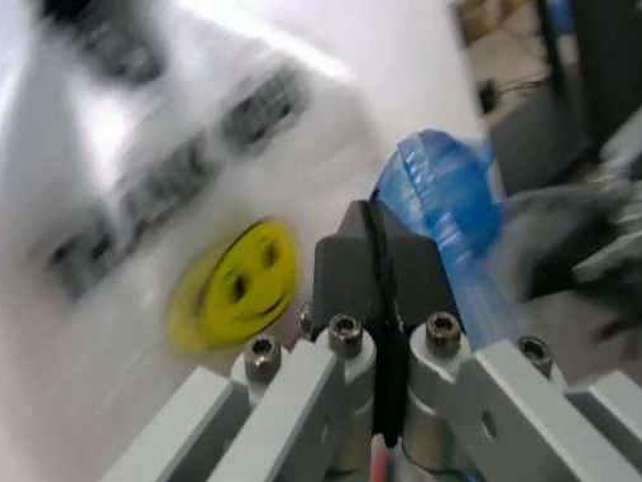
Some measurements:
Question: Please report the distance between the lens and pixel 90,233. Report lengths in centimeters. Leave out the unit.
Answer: 28.1

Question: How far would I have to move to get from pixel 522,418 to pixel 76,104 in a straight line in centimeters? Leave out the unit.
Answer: 31.6

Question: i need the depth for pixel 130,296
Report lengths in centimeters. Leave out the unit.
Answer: 29.0

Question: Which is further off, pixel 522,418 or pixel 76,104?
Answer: pixel 76,104

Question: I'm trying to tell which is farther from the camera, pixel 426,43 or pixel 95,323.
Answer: pixel 426,43

